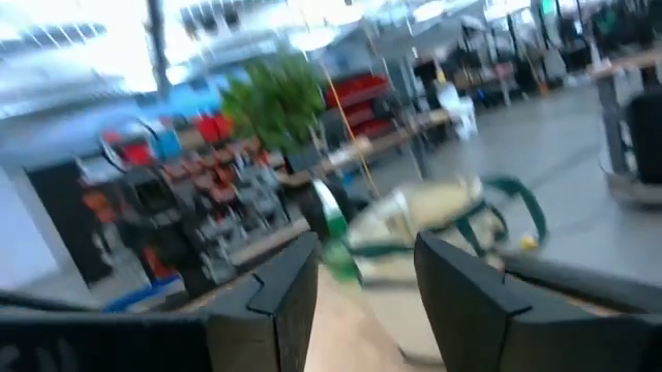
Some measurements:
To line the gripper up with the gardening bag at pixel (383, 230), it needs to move five centimetres to the right.
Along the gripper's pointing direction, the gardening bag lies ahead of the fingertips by twenty-six centimetres.
